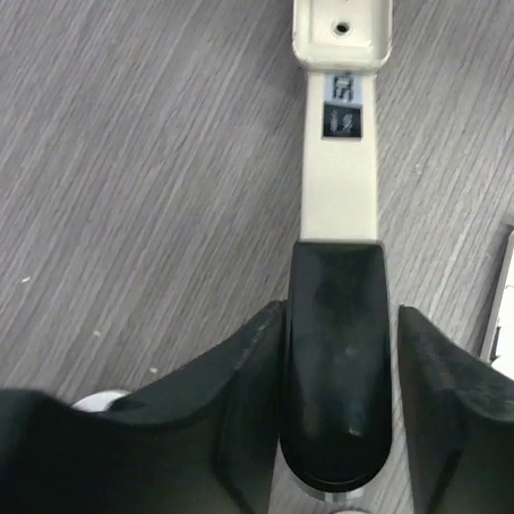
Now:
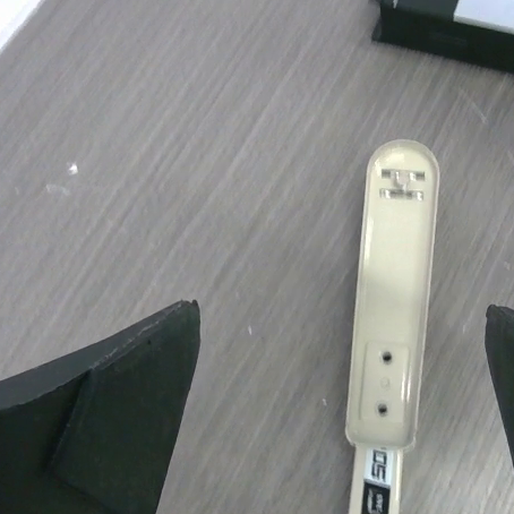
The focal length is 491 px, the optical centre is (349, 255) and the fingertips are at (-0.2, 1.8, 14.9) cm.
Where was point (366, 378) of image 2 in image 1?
out of view
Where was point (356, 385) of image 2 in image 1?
out of view
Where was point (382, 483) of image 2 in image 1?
[349, 104]
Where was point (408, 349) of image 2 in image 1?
out of view
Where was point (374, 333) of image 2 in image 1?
out of view
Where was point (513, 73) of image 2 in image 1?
out of view
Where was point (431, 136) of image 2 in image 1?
out of view
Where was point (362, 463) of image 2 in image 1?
[320, 87]
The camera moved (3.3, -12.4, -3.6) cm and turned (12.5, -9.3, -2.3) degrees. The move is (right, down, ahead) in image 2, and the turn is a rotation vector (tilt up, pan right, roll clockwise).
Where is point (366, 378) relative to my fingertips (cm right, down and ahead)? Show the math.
Match in image 1: out of view, so can't triangulate
Depth ≈ 24.2 cm
Right of the camera = (x − centre x) × depth ÷ focal length = (366 − 349) × 24.2 ÷ 491 = 0.8 cm
Down from the camera = (y − centre y) × depth ÷ focal length = (378 − 255) × 24.2 ÷ 491 = 6.1 cm
From the fingertips = (right, down, depth) − fingertips = (0.8, 6.1, 24.2) − (-0.2, 1.8, 14.9) = (1.0, 4.3, 9.3) cm
Between the fingers? no
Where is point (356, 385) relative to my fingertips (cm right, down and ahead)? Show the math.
Match in image 1: out of view, so can't triangulate
Depth ≈ 24.2 cm
Right of the camera = (x − centre x) × depth ÷ focal length = (356 − 349) × 24.2 ÷ 491 = 0.3 cm
Down from the camera = (y − centre y) × depth ÷ focal length = (385 − 255) × 24.2 ÷ 491 = 6.4 cm
From the fingertips = (right, down, depth) − fingertips = (0.3, 6.4, 24.2) − (-0.2, 1.8, 14.9) = (0.5, 4.6, 9.3) cm
Between the fingers? no
